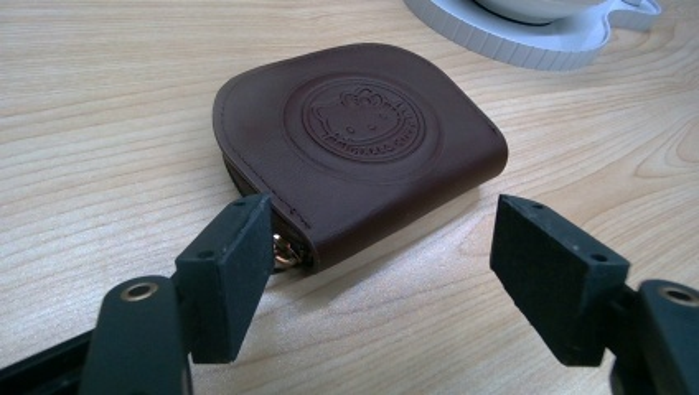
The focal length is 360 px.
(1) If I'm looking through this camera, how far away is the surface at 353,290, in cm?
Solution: Around 12.6 centimetres.
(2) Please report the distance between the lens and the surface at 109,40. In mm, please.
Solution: Around 181 millimetres.
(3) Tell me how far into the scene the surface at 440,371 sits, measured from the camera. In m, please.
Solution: Around 0.115 metres.
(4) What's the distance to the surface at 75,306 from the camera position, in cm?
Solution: Around 10.6 centimetres.
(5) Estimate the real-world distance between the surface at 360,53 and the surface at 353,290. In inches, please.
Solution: Around 4.2 inches.
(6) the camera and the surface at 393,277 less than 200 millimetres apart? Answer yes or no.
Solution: Yes.
